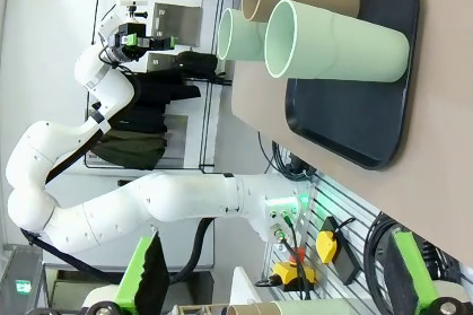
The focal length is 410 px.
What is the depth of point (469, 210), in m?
0.375
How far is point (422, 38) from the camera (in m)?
0.452
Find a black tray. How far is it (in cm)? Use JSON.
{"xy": [355, 119], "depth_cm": 57.9}
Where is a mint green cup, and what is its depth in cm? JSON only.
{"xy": [312, 42], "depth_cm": 40.9}
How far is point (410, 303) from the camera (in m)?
0.101
